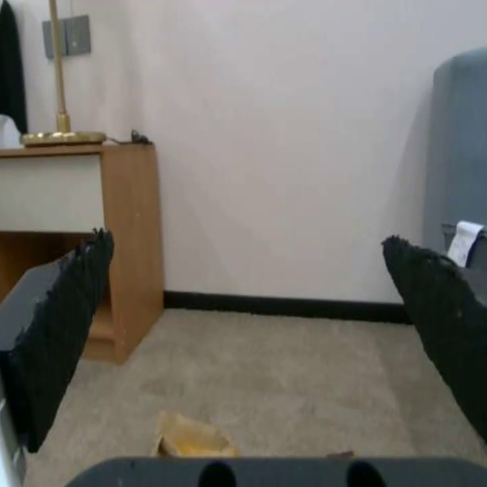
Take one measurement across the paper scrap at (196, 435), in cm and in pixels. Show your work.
True span ≈ 13.7 cm
Edge pixels: (156, 433), (229, 438)
Apparent span = √((229 − 156)² + (438 − 433)²) = 73 px
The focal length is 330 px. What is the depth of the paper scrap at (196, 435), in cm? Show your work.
Distance from the camera = focal length × true span / apparent span = 330 × 13.7 / 73 = 61.9 cm
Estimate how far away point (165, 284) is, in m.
1.19
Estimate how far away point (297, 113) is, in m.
1.01
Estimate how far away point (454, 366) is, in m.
0.09
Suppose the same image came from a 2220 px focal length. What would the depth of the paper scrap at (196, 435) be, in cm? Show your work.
Distance from the camera = focal length × true span / apparent span = 2220 × 13.7 / 73 = 416.6 cm
